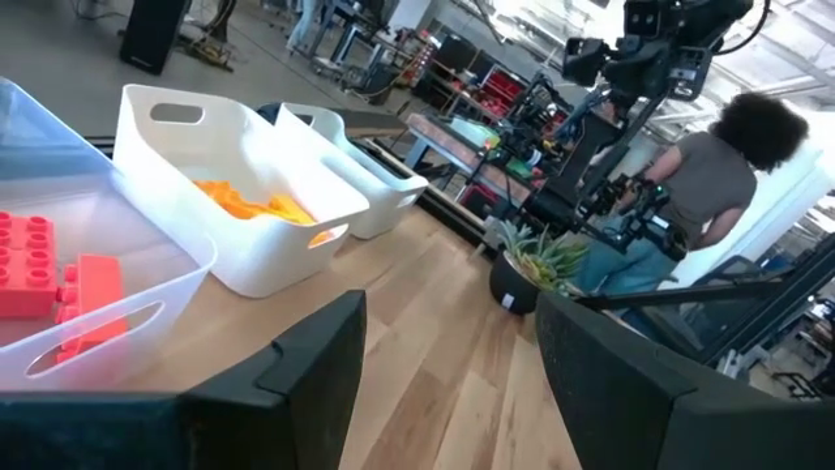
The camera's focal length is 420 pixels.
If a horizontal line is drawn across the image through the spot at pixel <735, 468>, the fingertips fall above it.
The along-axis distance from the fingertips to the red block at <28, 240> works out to 0.120 meters.
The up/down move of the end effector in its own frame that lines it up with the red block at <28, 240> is 0.024 meters down.
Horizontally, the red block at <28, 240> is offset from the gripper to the left.
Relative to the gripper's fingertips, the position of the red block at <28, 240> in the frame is higher.
